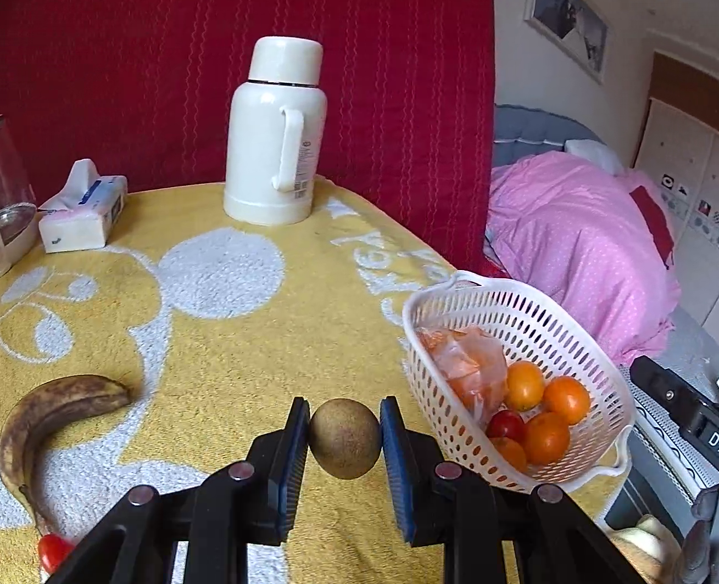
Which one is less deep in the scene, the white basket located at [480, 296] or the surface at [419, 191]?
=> the white basket located at [480, 296]
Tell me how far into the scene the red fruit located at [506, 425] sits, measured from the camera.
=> 20.5 centimeters
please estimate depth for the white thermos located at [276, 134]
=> 34.9 centimeters
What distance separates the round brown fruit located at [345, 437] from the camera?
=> 10.7 centimeters
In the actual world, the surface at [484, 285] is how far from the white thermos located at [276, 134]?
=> 27.6 centimeters
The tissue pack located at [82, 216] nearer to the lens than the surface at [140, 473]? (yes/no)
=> no
